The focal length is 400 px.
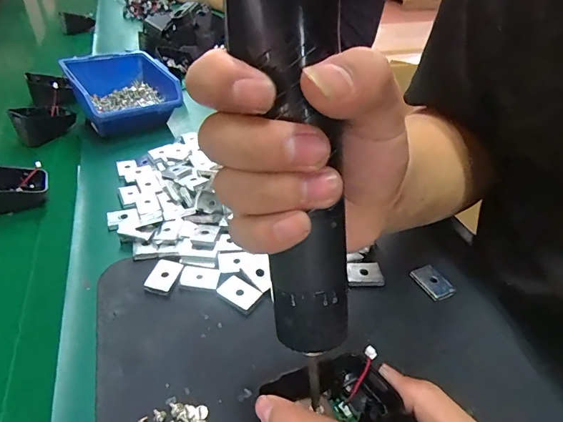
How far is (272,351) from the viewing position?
0.835ft

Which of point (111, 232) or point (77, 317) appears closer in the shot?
point (77, 317)

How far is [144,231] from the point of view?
0.330 metres

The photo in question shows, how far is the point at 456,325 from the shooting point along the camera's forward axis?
294 millimetres

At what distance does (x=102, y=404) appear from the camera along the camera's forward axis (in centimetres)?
22.1

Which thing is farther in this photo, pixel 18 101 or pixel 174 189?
pixel 18 101

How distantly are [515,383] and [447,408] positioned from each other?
95mm

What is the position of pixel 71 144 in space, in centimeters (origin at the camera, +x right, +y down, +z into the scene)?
(-26.3, -8.3, 48.6)

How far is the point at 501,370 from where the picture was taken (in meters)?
0.268

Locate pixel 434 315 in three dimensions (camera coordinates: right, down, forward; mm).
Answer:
(113, 77, 303)

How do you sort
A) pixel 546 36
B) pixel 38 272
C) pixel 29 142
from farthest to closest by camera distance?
pixel 29 142, pixel 38 272, pixel 546 36

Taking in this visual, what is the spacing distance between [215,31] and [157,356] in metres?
0.624

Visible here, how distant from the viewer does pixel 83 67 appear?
493 mm

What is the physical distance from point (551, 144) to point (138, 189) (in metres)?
0.330

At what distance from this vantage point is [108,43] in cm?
79.1

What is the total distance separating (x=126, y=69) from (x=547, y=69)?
47.1 centimetres

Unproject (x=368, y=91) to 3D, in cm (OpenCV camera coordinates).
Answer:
(2.9, -4.0, 13.5)

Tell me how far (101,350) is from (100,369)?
0.014 m

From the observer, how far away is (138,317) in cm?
26.9

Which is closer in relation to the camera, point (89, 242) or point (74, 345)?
point (74, 345)

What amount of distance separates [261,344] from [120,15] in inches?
36.26

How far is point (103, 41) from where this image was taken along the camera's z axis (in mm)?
791

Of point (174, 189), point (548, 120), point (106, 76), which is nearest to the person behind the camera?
point (548, 120)
